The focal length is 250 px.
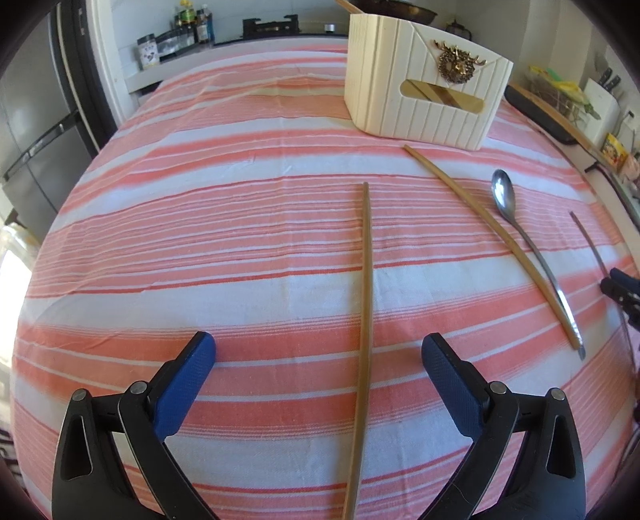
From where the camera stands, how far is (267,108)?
24.4cm

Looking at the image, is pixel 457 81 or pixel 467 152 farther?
pixel 467 152

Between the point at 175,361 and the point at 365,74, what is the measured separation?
9.94 inches

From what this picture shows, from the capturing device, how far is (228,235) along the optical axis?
145 millimetres

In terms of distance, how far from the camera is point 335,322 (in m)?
0.12

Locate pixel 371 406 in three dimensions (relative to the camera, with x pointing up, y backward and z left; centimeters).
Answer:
(-6.3, -9.6, -2.4)

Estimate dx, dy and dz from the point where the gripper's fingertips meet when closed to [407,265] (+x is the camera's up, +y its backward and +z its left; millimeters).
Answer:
(35, -6, -52)

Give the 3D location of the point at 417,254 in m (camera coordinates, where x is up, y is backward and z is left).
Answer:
(0.006, -0.140, -0.060)

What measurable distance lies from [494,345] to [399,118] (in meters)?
0.21

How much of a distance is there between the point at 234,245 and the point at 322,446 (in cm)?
11.7

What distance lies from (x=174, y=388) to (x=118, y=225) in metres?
0.16

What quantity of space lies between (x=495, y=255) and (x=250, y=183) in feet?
0.61

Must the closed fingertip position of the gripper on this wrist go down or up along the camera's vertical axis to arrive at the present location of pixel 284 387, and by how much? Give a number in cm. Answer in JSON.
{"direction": "down", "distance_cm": 2.0}

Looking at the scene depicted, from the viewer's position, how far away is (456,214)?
0.528 feet

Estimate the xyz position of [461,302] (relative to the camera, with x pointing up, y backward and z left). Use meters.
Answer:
(-0.021, -0.124, -0.082)

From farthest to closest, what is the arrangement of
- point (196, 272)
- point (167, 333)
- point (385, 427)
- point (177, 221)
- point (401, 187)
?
point (401, 187) > point (177, 221) > point (196, 272) > point (167, 333) > point (385, 427)

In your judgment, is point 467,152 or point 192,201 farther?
point 467,152

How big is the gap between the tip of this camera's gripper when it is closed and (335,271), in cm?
3.3

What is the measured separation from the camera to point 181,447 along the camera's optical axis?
3.12 inches

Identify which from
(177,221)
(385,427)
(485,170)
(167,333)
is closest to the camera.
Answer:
(385,427)

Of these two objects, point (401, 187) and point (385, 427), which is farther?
point (401, 187)

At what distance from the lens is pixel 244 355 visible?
10.8cm

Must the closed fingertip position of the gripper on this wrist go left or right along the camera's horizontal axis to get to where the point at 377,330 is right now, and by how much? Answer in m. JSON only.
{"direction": "right", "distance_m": 0.029}

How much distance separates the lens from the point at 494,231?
154 mm

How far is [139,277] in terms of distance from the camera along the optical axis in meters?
0.13

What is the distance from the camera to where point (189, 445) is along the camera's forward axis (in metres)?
0.08

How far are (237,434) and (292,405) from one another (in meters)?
0.03
